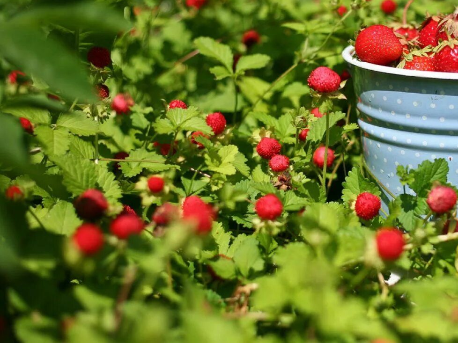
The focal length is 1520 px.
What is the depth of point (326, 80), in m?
0.883
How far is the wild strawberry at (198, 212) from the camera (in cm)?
78.2
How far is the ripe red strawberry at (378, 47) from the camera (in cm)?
89.7
